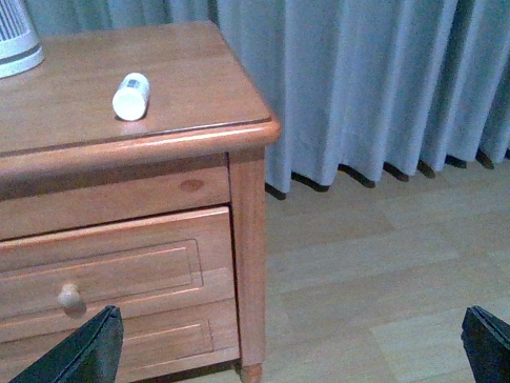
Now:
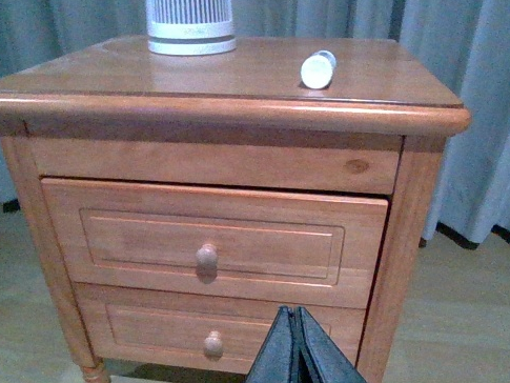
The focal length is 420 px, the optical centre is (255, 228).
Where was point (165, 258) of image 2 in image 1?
[26, 307]
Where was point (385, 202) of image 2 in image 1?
[226, 209]
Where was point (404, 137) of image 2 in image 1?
[227, 153]
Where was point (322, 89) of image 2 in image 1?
[140, 120]
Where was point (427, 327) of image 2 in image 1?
[298, 276]
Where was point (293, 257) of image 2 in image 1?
[156, 274]
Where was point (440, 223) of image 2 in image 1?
[293, 173]
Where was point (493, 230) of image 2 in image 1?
[340, 169]
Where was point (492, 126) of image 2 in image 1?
[318, 80]
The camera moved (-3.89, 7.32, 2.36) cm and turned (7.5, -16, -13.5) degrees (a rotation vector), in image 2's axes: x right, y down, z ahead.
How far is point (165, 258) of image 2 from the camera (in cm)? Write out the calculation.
Same point in image 1: (26, 307)
Lens distortion: small
Corrected for the turn = (26, 307) rotated by (-7.5, 16, 13.5) degrees = (140, 315)
Shift in y = 315 - 258 = 57 px
Pixels from centre = 315 - 228 = 87 px
Depth = (focal length * move down - pixels from centre * move ahead) / shift = (420 * 7.32 - 87 * 2.36) / 57 = (3074.4 - 205.32) / 57 = 2869.08 / 57 = 50.3 cm
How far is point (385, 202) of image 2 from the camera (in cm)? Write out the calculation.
Same point in image 1: (226, 209)
Lens distortion: small
Corrected for the turn = (226, 209) rotated by (-7.5, 16, 13.5) degrees = (343, 272)
Shift in y = 272 - 202 = 70 px
Pixels from centre = 272 - 228 = 44 px
Depth = (focal length * move down - pixels from centre * move ahead) / shift = (420 * 7.32 - 44 * 2.36) / 70 = (3074.4 - 103.84) / 70 = 2970.56 / 70 = 42.4 cm
